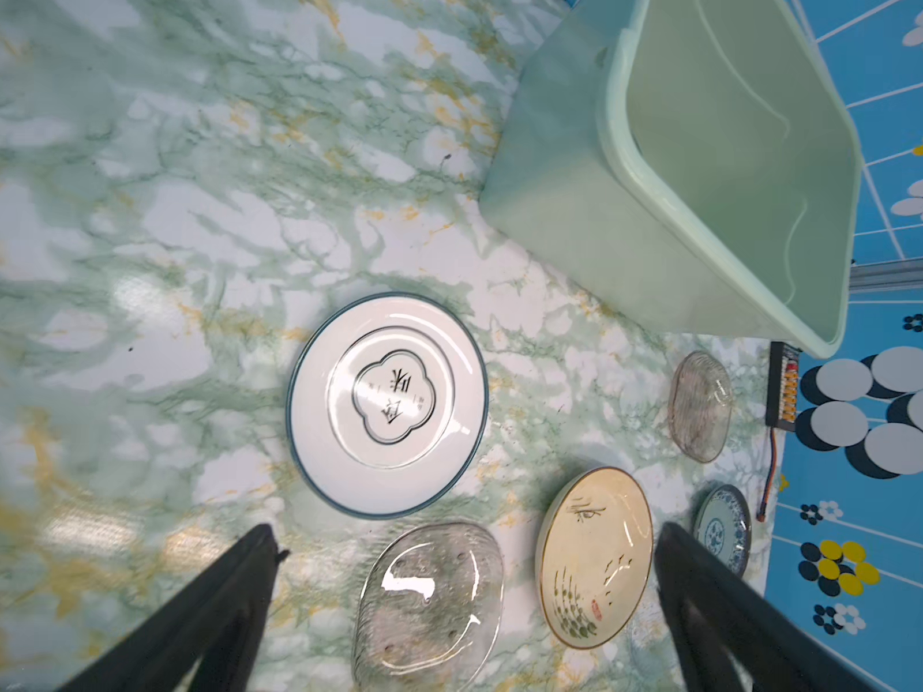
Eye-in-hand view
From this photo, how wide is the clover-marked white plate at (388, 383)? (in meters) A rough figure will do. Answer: 0.18 m wide.
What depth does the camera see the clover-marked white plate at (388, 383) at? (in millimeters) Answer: Roughly 346 mm.
